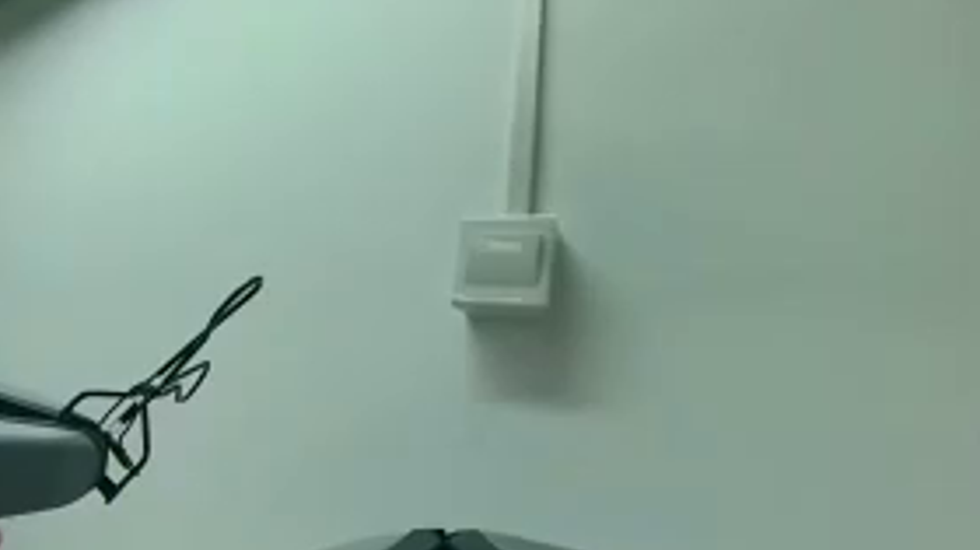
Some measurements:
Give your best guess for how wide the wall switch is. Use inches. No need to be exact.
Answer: 3 inches
